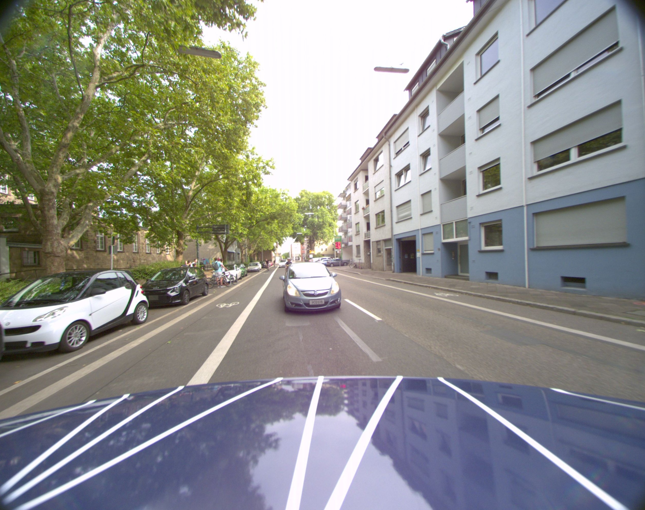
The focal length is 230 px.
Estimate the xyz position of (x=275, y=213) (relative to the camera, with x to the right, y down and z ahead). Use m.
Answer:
(-7.08, -6.36, 35.58)

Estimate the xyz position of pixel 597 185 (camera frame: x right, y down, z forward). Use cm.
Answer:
(842, -210, 721)

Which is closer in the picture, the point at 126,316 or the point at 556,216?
the point at 126,316

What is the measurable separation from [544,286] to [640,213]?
3.26 metres

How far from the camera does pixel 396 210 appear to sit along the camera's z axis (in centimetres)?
2012

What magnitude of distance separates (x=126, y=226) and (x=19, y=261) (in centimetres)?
981

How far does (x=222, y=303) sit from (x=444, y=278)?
498 inches

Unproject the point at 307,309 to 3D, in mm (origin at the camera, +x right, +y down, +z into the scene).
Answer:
(-392, 1451, 6129)

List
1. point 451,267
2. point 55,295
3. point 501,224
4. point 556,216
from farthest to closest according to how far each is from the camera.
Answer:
point 451,267, point 501,224, point 556,216, point 55,295

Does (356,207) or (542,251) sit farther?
(356,207)

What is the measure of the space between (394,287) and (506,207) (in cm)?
638

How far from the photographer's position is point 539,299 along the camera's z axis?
7880mm

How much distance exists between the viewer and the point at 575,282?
8.07 metres

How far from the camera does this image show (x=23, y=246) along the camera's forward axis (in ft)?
68.7

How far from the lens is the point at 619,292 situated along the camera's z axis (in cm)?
677

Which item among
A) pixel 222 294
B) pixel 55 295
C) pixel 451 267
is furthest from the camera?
pixel 451 267

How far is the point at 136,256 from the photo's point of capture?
37.1 m

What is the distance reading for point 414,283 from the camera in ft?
46.2

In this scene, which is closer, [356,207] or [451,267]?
[451,267]

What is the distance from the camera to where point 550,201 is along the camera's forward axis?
8.45 metres

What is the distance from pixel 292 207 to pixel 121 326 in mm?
29956

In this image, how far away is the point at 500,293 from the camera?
30.7 ft

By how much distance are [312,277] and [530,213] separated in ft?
29.1
